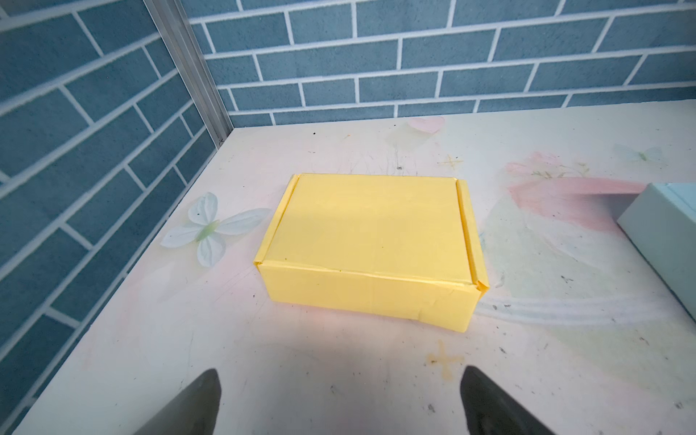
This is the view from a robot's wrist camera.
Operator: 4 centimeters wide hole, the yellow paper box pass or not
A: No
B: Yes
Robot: A
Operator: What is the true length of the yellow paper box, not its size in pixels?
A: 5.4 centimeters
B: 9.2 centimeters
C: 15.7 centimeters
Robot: C
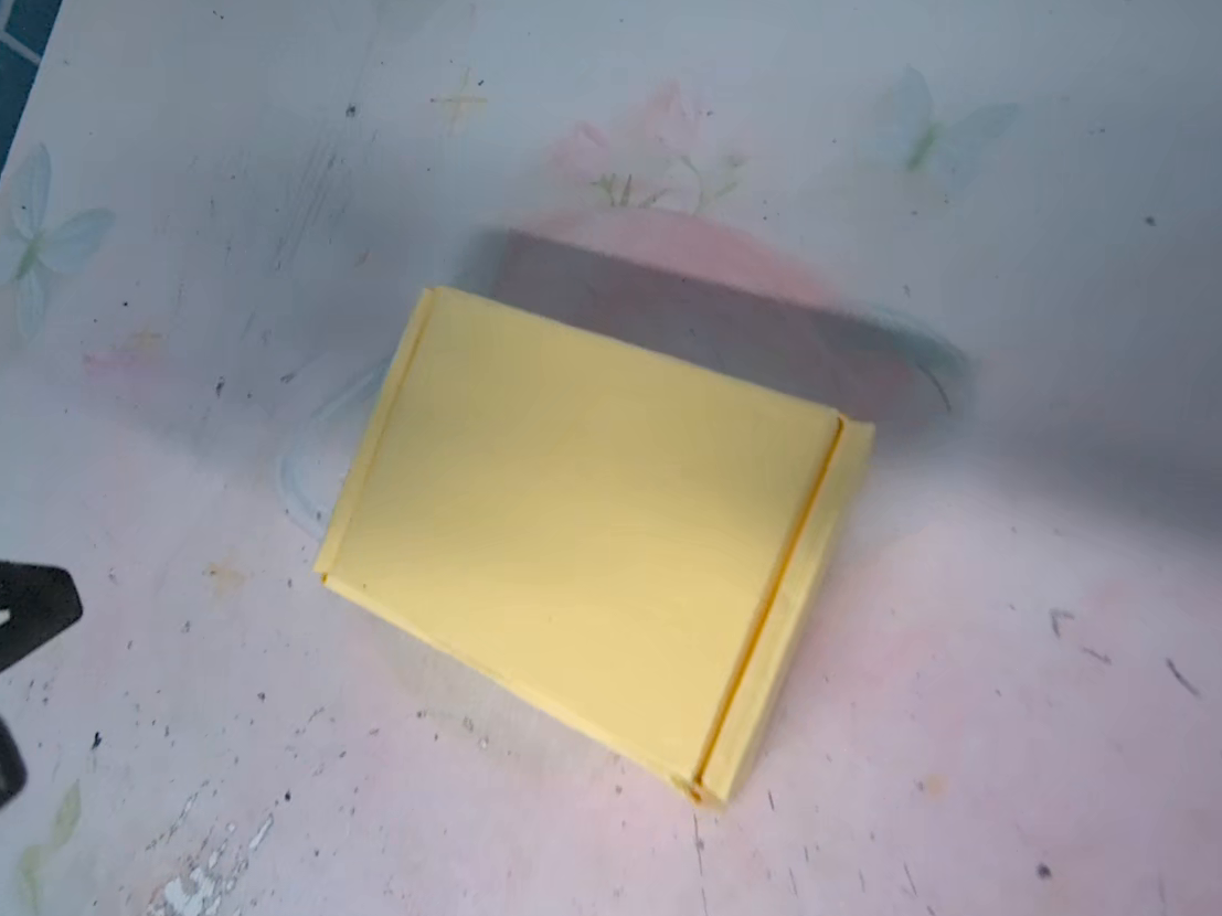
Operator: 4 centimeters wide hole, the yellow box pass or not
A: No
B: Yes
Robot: A
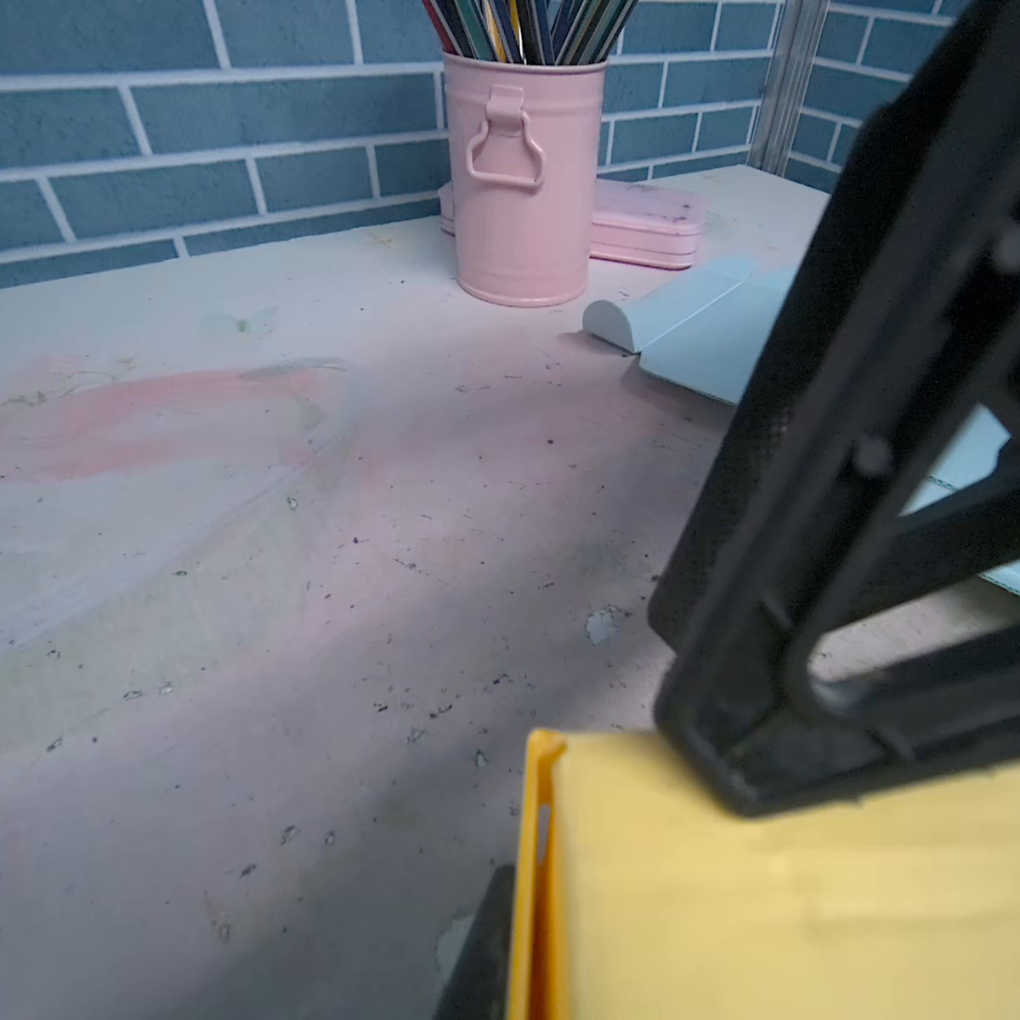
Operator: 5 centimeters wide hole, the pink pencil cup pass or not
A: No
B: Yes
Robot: A
